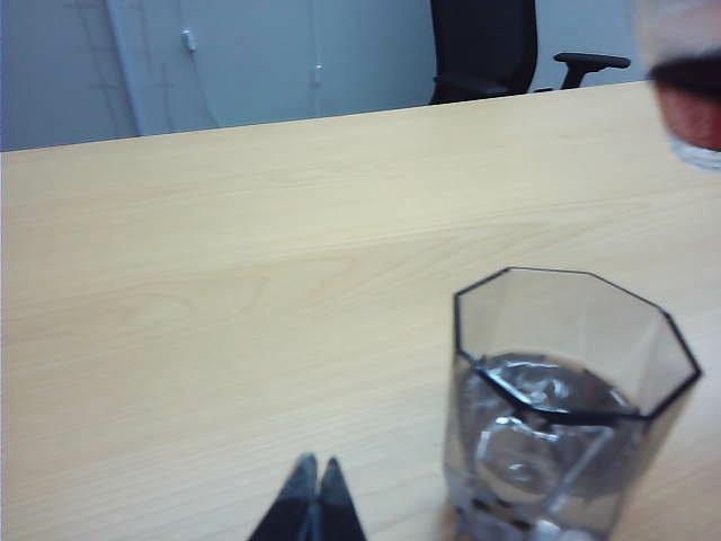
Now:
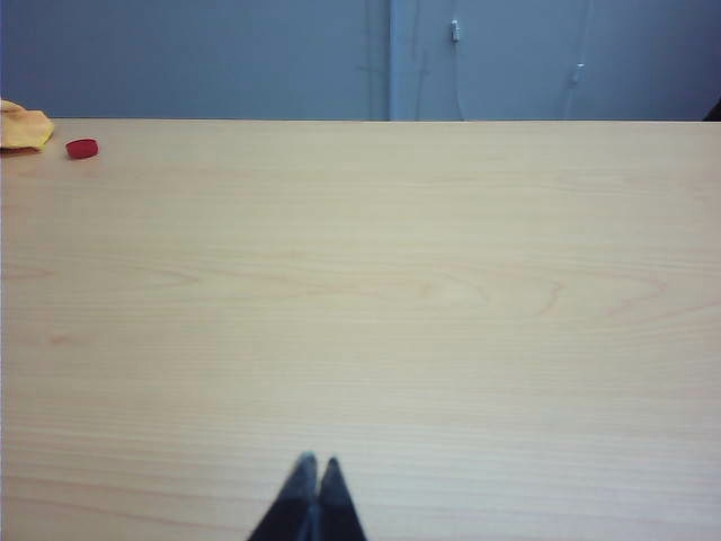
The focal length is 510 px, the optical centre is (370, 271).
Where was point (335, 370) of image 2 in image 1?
[12, 429]
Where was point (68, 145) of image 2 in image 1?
out of view
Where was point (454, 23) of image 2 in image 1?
[186, 32]
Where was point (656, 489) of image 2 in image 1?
[334, 444]
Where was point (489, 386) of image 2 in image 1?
[188, 396]
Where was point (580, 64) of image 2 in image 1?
[318, 66]
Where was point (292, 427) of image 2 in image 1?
out of view
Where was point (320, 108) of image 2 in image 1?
[54, 134]
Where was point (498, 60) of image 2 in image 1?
[240, 67]
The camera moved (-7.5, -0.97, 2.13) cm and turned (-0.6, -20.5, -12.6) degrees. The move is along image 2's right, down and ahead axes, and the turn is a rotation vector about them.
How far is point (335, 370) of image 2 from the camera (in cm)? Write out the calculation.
Same point in image 1: (12, 429)
Lens distortion: small
Corrected for the turn = (12, 429) rotated by (0.6, 20.5, 12.6) degrees = (217, 348)
Shift in x = 217 - 335 = -118 px
Pixels from centre = 217 - 370 = -153 px
Depth = (focal length · move right - pixels from centre · move ahead) / shift = (510 · (-7.5) - (-153) · 2.13) / (-118) = (-3825 - (-325.89)) / (-118) = -3499.11 / (-118) = 29.7 cm
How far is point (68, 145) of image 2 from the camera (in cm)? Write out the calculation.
Same point in image 1: out of view, so can't triangulate
Depth ≈ 59.0 cm
